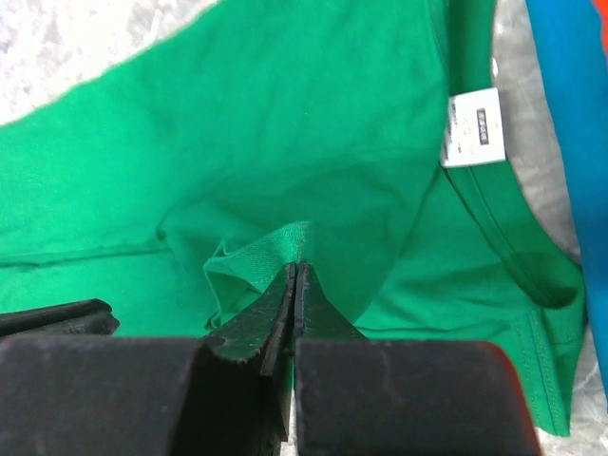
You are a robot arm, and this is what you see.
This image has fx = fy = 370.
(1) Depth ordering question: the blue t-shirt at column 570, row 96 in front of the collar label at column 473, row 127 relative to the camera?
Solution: Yes
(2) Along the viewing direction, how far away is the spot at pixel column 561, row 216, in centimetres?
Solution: 16.6 centimetres
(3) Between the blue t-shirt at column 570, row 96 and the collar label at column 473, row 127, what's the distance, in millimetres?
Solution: 36 millimetres
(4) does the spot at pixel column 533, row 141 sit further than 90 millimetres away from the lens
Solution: Yes
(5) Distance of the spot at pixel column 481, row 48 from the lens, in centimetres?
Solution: 16.2 centimetres
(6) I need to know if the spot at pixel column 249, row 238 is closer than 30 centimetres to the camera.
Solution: Yes
